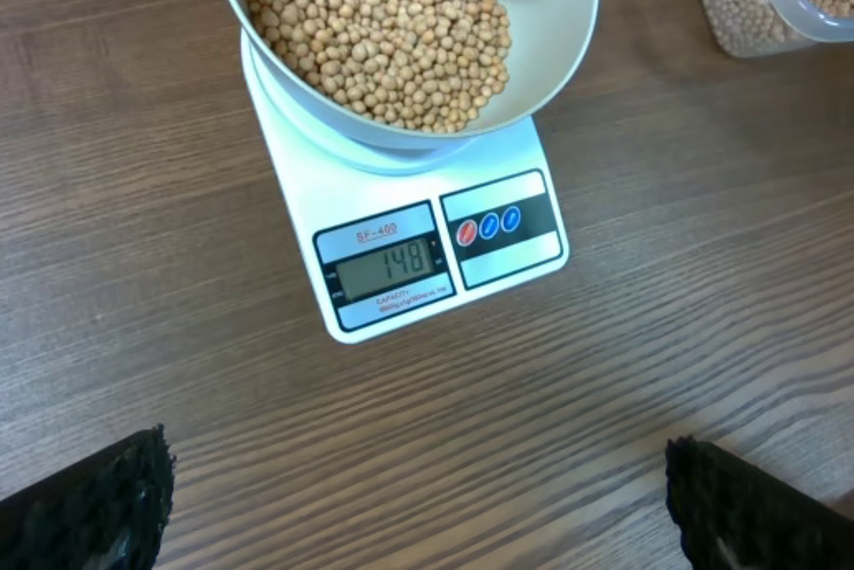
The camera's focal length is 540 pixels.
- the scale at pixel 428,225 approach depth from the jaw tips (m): 0.209
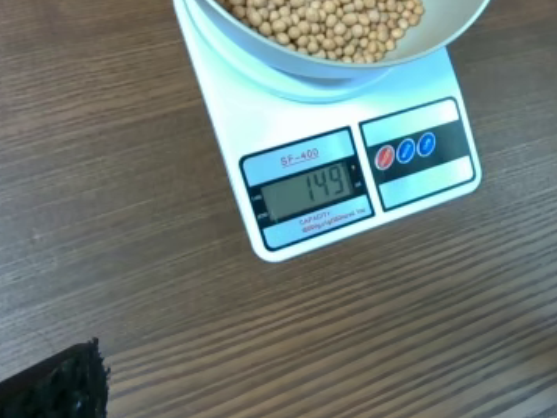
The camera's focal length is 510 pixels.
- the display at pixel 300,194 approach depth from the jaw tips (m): 0.189
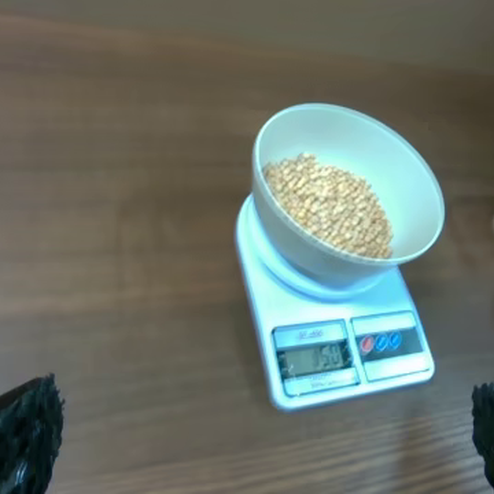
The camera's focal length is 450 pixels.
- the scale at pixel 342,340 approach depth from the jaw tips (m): 0.230
